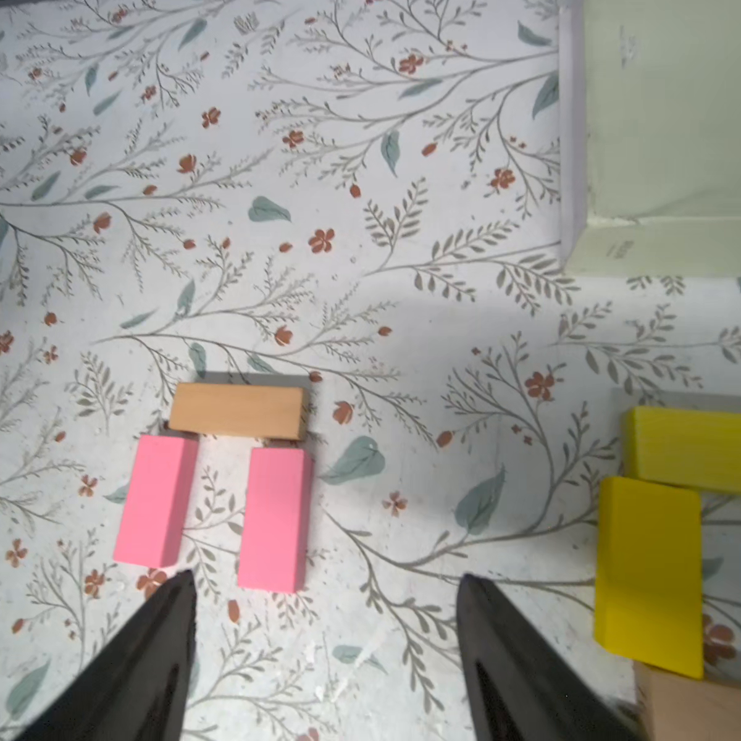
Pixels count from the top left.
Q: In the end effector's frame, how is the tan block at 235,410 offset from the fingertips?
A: left: 2.0 inches; down: 1.2 inches; forward: 4.9 inches
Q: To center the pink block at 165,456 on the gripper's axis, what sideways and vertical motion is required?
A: left: 3.5 inches; down: 2.0 inches
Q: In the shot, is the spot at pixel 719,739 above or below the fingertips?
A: below
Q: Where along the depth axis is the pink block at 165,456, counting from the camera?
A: 8.7 inches
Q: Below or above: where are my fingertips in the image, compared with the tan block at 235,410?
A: below
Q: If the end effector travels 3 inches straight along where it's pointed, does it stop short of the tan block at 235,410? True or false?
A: true
